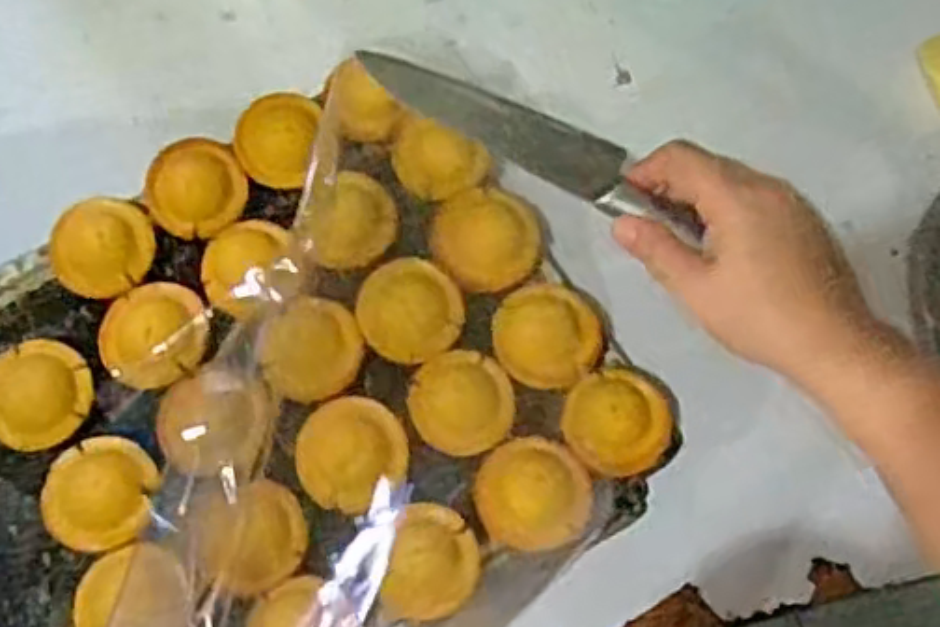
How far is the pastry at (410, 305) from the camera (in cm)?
65.4
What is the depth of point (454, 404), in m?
0.628
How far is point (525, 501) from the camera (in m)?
0.601
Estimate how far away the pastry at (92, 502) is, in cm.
62.0
